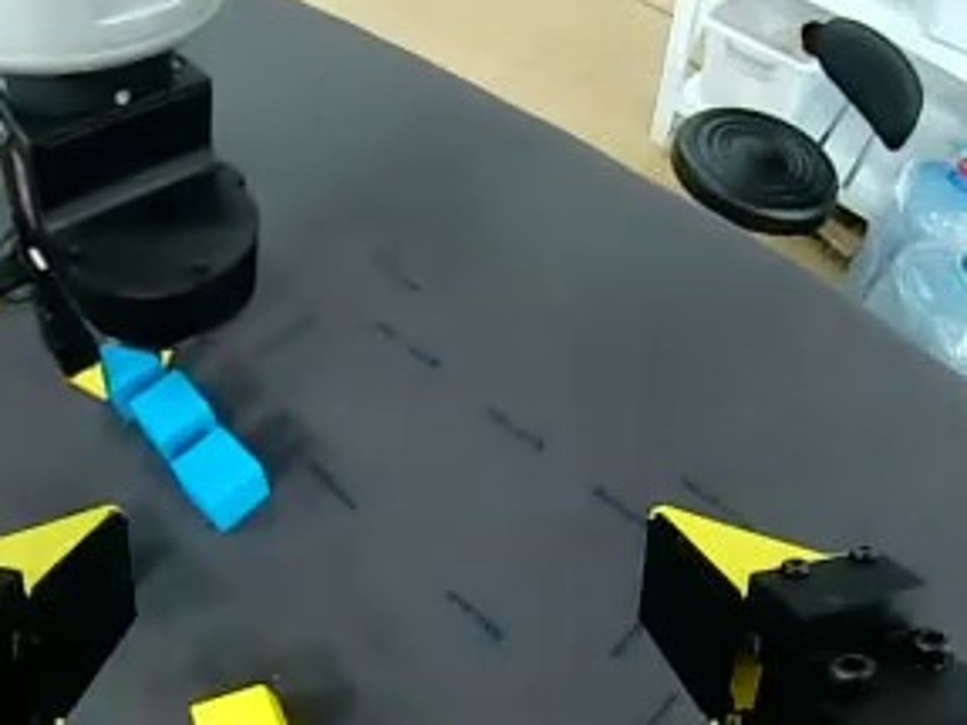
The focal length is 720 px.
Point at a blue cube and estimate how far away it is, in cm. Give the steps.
Location: (213, 470)
Edge pixels: (195, 445), (252, 512)
Apparent size = sqrt((252 - 195)**2 + (512 - 445)**2) = 88 px
Real size ~ 3.9 cm
Distance from the camera = focal length * real size / apparent size = 720 * 3.9 / 88 = 31.9 cm
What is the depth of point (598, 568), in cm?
28.8
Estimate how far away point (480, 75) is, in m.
1.952
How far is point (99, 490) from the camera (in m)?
0.317
